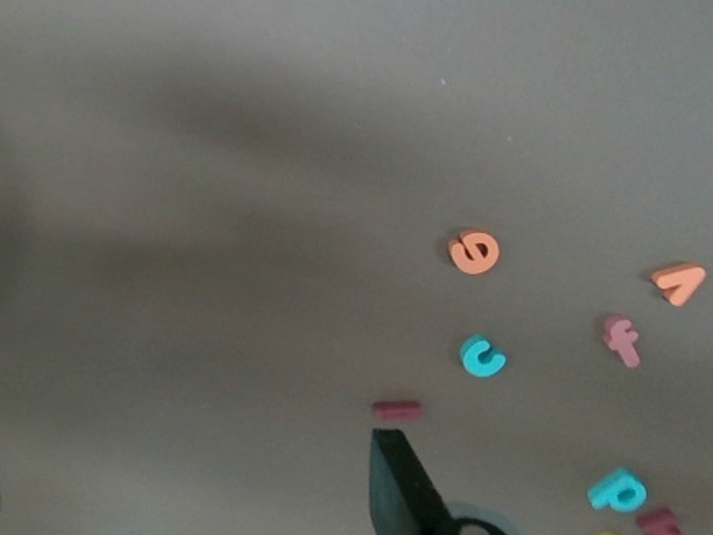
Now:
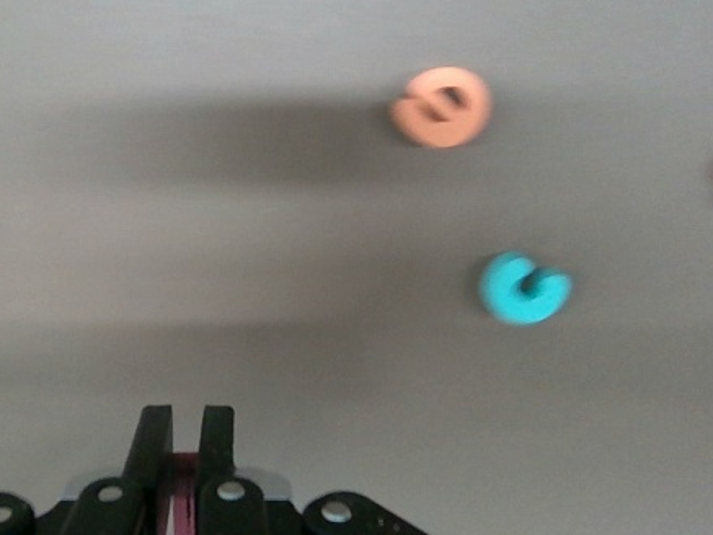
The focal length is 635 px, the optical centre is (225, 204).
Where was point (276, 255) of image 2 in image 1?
[354, 302]
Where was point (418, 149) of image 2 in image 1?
[452, 269]
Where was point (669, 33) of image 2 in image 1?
[598, 248]
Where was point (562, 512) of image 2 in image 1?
[458, 483]
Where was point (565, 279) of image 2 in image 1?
[503, 357]
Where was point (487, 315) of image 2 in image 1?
[461, 365]
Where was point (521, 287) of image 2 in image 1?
[481, 356]
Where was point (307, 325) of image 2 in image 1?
[356, 345]
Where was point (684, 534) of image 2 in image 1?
[518, 508]
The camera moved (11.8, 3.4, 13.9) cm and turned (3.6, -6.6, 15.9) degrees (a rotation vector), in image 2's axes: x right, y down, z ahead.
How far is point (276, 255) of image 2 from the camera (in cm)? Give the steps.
In image 1: (354, 302)
Lens distortion: small
Corrected for the turn = (354, 302) rotated by (-3.6, 6.6, -15.9) degrees = (462, 295)
Parallax in x = 462 - 276 = 186 px
Pixels from centre = 462 - 225 = 237 px
Depth = (focal length × move right - pixels from centre × move ahead) / parallax = (635 × 11.8 - 237 × 13.9) / 186 = (7493 - 3294.3) / 186 = 4198.7 / 186 = 22.6 cm
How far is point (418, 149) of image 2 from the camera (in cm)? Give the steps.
In image 1: (452, 269)
Lens distortion: small
Corrected for the turn = (452, 269) rotated by (-3.6, 6.6, -15.9) degrees = (555, 234)
Parallax in x = 555 - 418 = 137 px
Pixels from centre = 555 - 225 = 330 px
Depth = (focal length × move right - pixels from centre × move ahead) / parallax = (635 × 11.8 - 330 × 13.9) / 137 = (7493 - 4587) / 137 = 2906 / 137 = 21.2 cm
